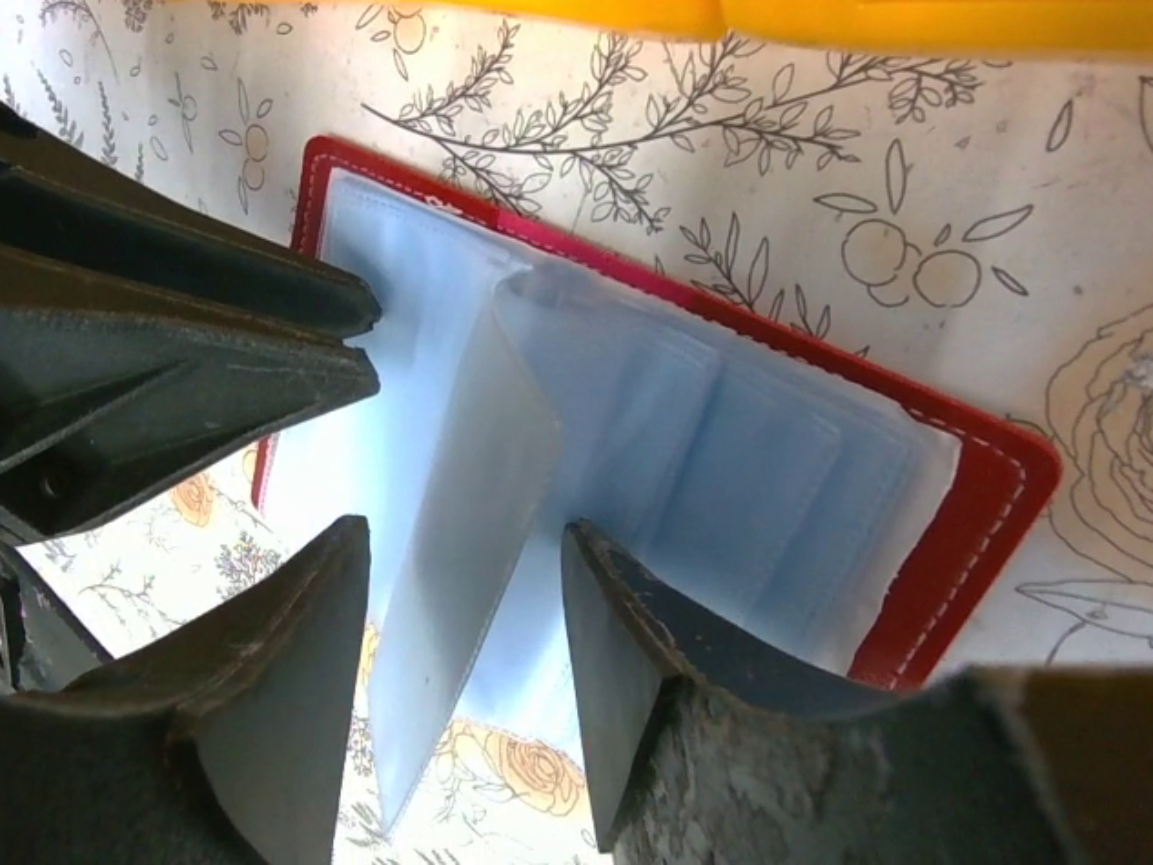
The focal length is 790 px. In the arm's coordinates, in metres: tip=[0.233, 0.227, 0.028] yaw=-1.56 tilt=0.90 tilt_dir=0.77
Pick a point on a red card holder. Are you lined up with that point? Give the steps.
Red card holder: at (1010, 465)
Spot straight below the gripper: (495, 519)
Error right in the image: about 0.081 m
Error up in the image: about 0.024 m
Image right, in the arm's axes = (cos(yaw), sin(yaw)) = (cos(-1.56), sin(-1.56)) = (0.011, -1.000)
Image up, in the arm's axes = (-sin(yaw), cos(yaw)) = (1.000, 0.011)
Move = error right * image right + error up * image up = 0.081 * (0.011, -1.000) + 0.024 * (1.000, 0.011) = (0.025, -0.081) m
Target = tip + move = (0.233, 0.227) + (0.025, -0.081) = (0.258, 0.146) m
Distance to move = sqrt(0.025^2 + (-0.081)^2) = 0.085 m
Lined up (within 0.02 m)? 0.085 >= 0.02, so no
